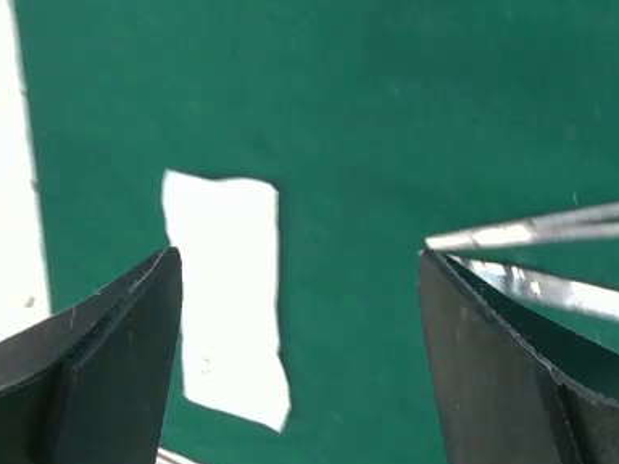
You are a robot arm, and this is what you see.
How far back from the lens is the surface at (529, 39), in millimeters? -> 223 mm
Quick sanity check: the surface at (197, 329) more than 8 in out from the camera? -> yes
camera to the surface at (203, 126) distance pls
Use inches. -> 11.1 in
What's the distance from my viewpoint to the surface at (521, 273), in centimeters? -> 25.8 cm
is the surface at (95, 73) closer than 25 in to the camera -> yes
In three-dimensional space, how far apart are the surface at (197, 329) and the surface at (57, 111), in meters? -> 0.129 m
